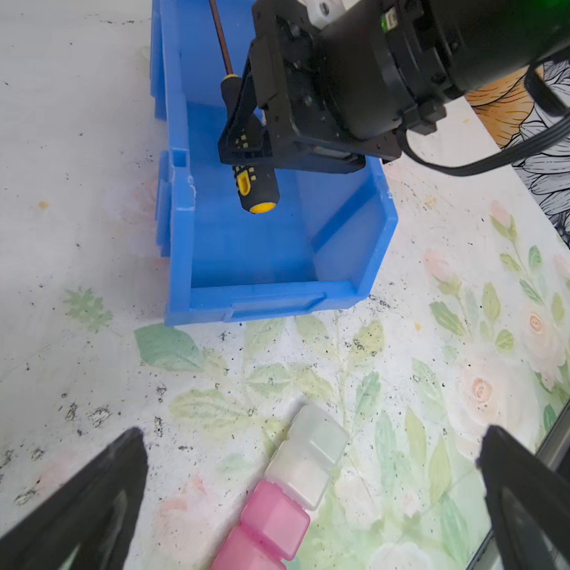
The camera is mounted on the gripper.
1. Is the blue bin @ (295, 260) leftwards compared to the claw? True or false?
true
2. Is the screwdriver leftwards compared to the claw? True or false?
true
3. Along the tool's pointing axis, how far past the tip is the screwdriver?
6.2 inches
4. Along the gripper frame's vertical axis, how far is the screwdriver from where the gripper points?
1.2 inches up
